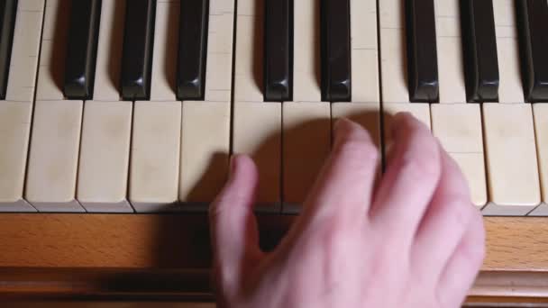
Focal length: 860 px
The white key at <155, 156> has a depth from the camera of 0.40 m.
To fit around the white key at <155, 156>, the fingers should spread 0.02 m.
